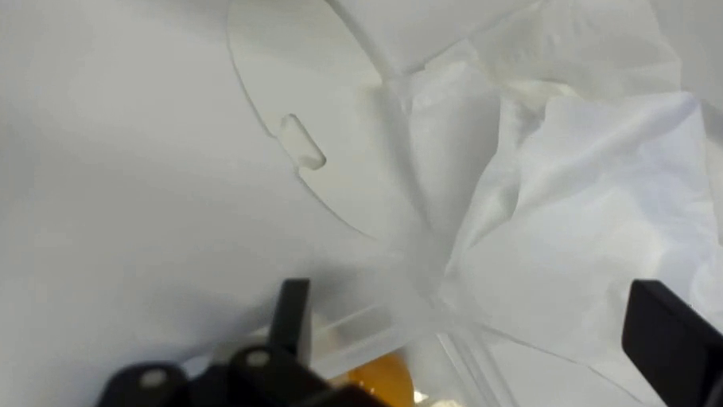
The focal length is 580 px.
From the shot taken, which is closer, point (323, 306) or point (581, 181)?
point (581, 181)

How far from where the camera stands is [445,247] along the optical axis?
0.32 meters

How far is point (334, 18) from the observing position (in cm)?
27.9

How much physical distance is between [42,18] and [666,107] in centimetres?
28.4

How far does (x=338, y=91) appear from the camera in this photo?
290 mm

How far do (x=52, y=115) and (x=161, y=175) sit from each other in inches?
2.26

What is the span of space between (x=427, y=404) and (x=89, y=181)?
22.9cm

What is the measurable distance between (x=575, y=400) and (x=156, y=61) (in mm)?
307

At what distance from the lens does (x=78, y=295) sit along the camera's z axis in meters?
0.31

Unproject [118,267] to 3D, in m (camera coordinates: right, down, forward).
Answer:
(-0.130, 0.034, 0.311)

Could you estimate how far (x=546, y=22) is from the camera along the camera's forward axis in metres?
0.29

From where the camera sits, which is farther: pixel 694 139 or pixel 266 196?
pixel 266 196

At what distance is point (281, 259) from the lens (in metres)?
0.32

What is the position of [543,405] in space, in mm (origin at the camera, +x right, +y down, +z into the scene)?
(113, 125, 356)

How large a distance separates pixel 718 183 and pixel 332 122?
206mm

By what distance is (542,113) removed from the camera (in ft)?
0.90

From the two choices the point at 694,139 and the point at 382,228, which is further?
the point at 382,228

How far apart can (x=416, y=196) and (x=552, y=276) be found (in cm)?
8.3

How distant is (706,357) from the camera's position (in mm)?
124

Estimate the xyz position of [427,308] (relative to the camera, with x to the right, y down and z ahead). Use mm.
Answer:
(38, 60, 331)

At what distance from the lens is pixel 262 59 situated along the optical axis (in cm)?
28.3
